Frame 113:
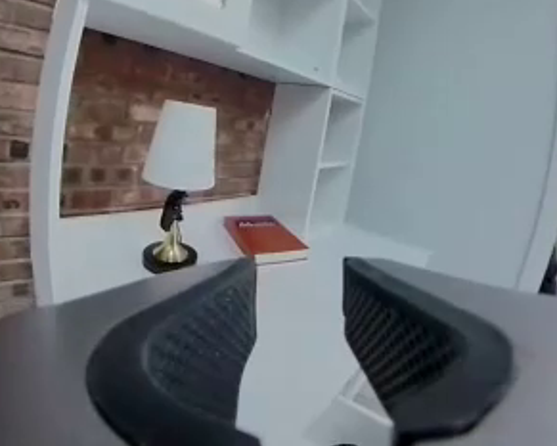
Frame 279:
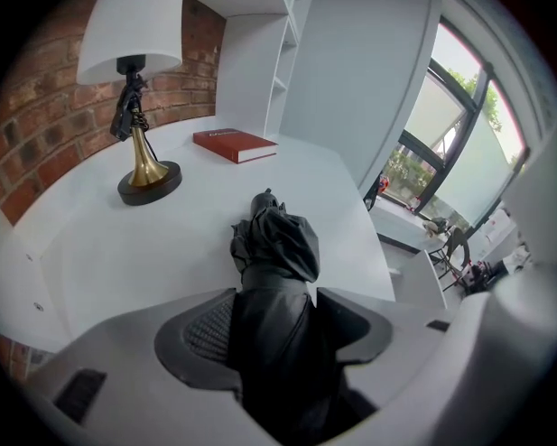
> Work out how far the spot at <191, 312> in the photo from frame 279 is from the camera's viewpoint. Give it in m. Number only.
0.063
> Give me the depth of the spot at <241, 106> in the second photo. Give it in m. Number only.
0.426
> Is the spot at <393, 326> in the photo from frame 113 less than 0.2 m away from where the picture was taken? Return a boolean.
true
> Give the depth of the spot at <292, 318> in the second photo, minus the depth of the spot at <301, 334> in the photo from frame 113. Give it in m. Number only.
-0.498
